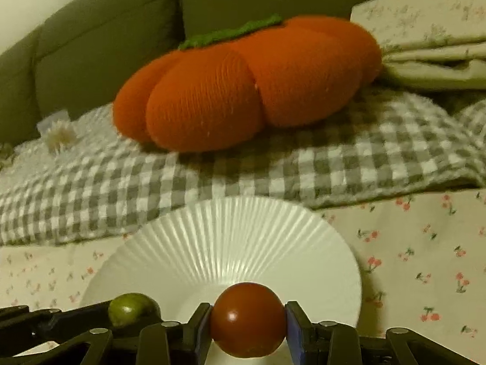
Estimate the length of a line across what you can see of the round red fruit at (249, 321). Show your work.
Real size ≈ 3.1 cm
Opposite edges: (249, 282), (249, 358)
Apparent size = 358 − 282 = 76 px
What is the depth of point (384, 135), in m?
0.32
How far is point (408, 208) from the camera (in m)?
0.27
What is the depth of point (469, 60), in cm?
33.1
